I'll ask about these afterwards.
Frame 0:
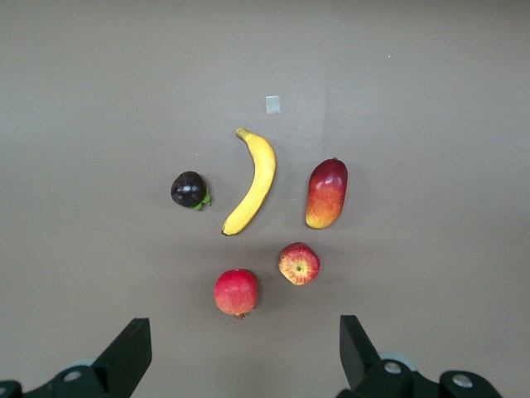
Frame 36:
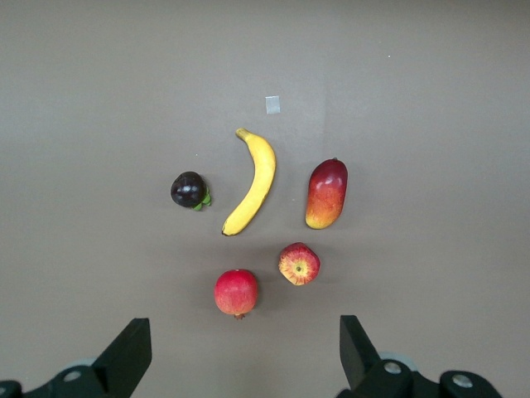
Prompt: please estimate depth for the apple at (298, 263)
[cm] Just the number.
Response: 53.2

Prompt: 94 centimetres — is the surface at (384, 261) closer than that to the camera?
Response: yes

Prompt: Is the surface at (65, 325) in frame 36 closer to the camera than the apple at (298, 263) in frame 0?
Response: no

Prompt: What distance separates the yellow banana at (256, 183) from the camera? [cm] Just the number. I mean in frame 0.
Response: 54.8

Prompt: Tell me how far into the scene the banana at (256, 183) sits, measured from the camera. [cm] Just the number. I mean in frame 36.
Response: 54.8

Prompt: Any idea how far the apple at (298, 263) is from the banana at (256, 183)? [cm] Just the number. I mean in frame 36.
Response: 15.2

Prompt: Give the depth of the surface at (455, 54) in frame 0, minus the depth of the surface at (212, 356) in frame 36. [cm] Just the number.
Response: -8.3

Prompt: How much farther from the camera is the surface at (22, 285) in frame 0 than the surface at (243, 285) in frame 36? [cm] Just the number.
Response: 8.3

